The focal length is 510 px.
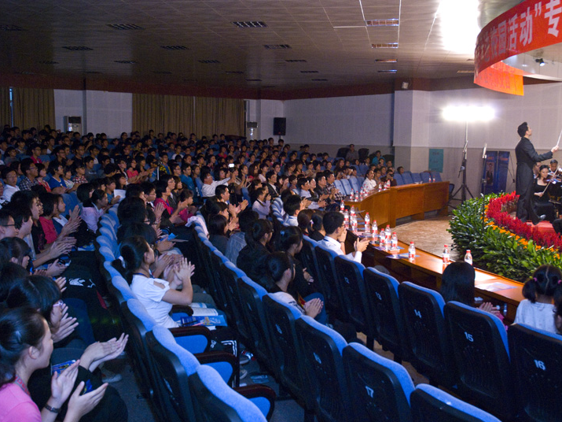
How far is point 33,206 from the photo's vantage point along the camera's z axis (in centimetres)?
456

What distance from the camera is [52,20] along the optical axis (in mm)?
8107

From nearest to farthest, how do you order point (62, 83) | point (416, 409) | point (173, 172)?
point (416, 409), point (173, 172), point (62, 83)

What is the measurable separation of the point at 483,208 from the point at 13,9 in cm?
760

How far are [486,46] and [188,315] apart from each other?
15.9ft

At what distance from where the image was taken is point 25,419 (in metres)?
1.74

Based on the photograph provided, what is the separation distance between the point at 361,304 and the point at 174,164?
6.93m

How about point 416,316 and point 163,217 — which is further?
point 163,217

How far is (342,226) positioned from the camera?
4.93 m

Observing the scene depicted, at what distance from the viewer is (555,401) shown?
2.42 metres

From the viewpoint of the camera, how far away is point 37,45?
10528 millimetres

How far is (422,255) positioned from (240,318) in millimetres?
2364

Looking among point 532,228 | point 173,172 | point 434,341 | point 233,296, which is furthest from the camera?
point 173,172

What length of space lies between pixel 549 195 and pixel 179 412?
9375 millimetres

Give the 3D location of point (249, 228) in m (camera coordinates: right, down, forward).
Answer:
(-0.28, 0.16, 4.54)

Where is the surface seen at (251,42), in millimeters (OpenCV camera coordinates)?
(-570, -3216, 9717)

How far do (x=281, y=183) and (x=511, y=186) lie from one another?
7.59 meters

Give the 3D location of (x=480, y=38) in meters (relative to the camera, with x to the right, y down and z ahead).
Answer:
(2.63, -2.27, 6.67)

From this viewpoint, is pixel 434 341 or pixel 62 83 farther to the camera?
pixel 62 83

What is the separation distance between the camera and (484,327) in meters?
2.64

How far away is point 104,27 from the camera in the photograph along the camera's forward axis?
8.60 metres

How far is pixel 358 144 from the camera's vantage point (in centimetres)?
1793

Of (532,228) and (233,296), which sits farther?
(532,228)
